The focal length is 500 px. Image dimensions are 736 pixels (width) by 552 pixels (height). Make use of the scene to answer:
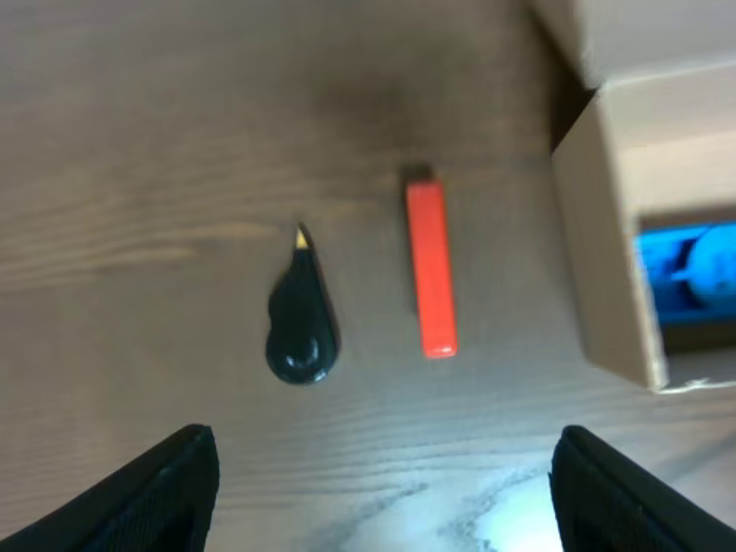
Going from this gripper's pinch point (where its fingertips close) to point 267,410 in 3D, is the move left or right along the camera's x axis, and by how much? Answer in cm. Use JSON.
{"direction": "left", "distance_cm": 6.8}

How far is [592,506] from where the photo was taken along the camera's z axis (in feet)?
0.253

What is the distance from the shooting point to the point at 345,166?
0.333 m

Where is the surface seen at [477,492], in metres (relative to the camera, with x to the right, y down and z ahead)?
(0.069, 0.137, 0.310)

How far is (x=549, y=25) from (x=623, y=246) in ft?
0.590

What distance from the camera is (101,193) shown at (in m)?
0.357

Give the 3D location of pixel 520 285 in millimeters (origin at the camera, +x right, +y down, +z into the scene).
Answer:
(97, 6, 313)

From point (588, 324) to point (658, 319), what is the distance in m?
0.039

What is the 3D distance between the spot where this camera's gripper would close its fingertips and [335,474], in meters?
0.248

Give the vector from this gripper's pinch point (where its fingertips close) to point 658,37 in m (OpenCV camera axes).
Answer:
(0.124, -0.137, 0.115)

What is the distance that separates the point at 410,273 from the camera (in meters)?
0.324

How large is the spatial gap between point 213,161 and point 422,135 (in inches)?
5.68

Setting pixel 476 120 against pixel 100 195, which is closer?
pixel 476 120

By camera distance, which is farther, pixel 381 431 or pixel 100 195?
pixel 100 195

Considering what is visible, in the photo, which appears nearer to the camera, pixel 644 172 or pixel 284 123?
pixel 644 172

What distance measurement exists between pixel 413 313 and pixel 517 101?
6.02 inches

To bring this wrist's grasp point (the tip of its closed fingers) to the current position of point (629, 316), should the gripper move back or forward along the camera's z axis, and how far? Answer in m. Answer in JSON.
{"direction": "forward", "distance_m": 0.127}

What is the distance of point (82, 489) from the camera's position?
34.8cm

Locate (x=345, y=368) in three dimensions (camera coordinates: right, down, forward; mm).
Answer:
(-14, 61, 326)

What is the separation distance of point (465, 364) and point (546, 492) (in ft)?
0.307

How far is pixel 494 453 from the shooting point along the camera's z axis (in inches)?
12.22

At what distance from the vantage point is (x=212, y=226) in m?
0.344

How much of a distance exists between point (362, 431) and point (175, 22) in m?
0.314

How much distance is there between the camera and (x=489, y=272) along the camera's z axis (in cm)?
31.6

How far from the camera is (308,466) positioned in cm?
32.6
